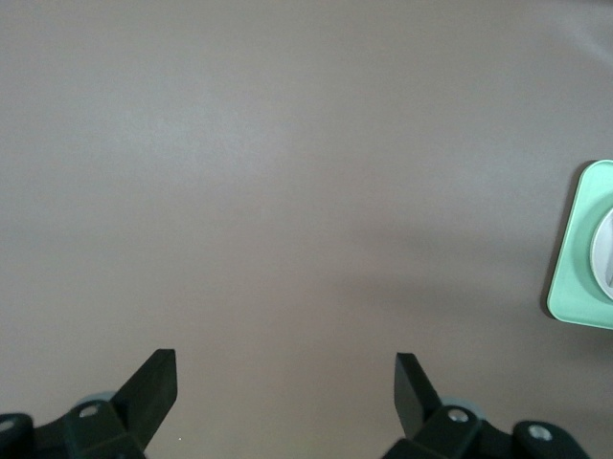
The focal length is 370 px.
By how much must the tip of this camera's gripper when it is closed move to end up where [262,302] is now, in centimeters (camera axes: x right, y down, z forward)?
(-6.7, 5.2, 45.0)

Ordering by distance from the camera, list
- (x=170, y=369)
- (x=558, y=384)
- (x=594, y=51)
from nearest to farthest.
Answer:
1. (x=170, y=369)
2. (x=594, y=51)
3. (x=558, y=384)

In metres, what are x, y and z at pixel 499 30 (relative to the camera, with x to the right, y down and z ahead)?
(0.288, -0.309, 0.557)

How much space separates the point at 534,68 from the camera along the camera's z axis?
1.849 ft

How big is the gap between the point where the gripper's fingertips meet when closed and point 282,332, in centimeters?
46.9

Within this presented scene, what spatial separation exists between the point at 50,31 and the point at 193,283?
44.4cm

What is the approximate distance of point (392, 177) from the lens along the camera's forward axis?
0.587 m

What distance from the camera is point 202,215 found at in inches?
23.49

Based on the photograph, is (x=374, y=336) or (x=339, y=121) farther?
(x=374, y=336)

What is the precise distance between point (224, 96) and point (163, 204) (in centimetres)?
19.7

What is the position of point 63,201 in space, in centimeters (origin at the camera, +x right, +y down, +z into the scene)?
(-39.7, -5.2, 59.5)

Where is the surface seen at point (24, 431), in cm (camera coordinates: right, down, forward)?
(-7.5, 5.2, 9.8)

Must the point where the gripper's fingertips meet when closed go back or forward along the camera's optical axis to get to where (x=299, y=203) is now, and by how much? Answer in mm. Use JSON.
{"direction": "forward", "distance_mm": 429}

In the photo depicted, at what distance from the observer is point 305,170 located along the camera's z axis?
587 millimetres

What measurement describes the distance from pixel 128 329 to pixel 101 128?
33.1 cm

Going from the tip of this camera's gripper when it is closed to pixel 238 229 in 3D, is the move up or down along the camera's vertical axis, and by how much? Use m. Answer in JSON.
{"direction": "up", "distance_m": 0.068}

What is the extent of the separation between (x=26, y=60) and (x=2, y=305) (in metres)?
0.399

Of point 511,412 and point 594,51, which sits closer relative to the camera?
point 594,51

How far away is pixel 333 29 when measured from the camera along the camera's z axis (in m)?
0.559

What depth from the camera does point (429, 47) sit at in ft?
1.841

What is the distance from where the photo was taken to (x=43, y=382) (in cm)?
63.6

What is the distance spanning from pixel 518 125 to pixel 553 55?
0.113 m

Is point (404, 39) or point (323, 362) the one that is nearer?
point (404, 39)

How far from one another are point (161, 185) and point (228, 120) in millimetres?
148

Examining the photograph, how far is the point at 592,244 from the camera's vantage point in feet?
1.899

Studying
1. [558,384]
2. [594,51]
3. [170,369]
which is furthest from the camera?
[558,384]

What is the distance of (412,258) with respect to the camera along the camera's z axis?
603 millimetres
